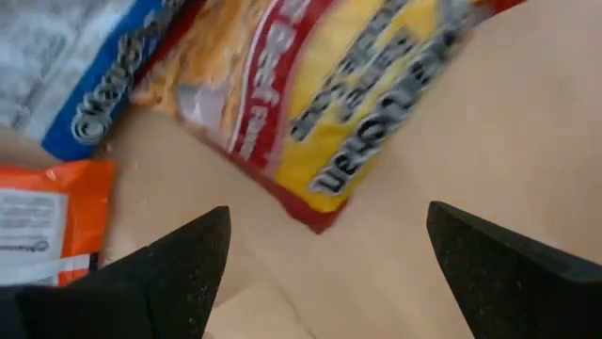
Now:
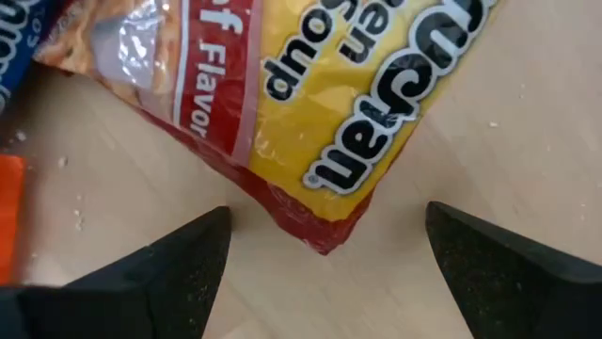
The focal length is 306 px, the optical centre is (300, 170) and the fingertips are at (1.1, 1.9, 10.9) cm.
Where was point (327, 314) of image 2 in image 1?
[319, 276]
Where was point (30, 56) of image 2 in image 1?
[127, 98]
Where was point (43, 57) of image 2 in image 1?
[138, 101]
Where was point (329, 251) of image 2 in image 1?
[322, 232]
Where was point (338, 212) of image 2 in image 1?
[328, 207]
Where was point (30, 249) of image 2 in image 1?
[110, 224]
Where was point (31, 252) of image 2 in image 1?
[111, 227]
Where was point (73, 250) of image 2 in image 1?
[140, 227]
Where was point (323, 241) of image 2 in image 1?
[318, 225]
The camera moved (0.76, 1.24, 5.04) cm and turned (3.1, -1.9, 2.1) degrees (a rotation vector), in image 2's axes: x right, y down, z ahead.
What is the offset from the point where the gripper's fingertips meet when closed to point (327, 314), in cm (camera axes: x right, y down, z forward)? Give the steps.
Match in image 1: (319, 276)
Lens distortion: small, but the point shifts too little to triangulate reliably
Depth ≈ 12.2 cm
Right of the camera = (x - centre x) × depth / focal length = (327 - 300) × 12.2 / 306 = 1.1 cm
Down from the camera = (y - centre y) × depth / focal length = (314 - 170) × 12.2 / 306 = 5.7 cm
From the fingertips = (right, down, depth) - fingertips = (1.1, 5.7, 12.2) - (1.1, 1.9, 10.9) = (0.0, 3.8, 1.3) cm
If I closed now, would that point be between the fingertips? no
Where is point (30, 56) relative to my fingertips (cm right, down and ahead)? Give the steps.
Match in image 1: (127, 98)
Lens distortion: small
Without the rotation = (127, 98) rotated by (-3.1, 1.9, -2.1) degrees = (140, 122)
Parallax in x = 140 - 30 = 110 px
Pixels from centre = 140 - 300 = -160 px
Depth = (focal length × move right - pixels from centre × move ahead) / parallax = (306 × 0.76 - (-160) × 5.04) / 110 = (232.56 - (-806.4)) / 110 = 1038.96 / 110 = 9.4 cm
Right of the camera = (x - centre x) × depth / focal length = (30 - 300) × 9.4 / 306 = -8.3 cm
Down from the camera = (y - centre y) × depth / focal length = (56 - 170) × 9.4 / 306 = -3.5 cm
From the fingertips = (right, down, depth) - fingertips = (-8.3, -3.5, 9.4) - (1.1, 1.9, 10.9) = (-9.4, -5.4, -1.5) cm
If I closed now, would that point be between the fingertips? no
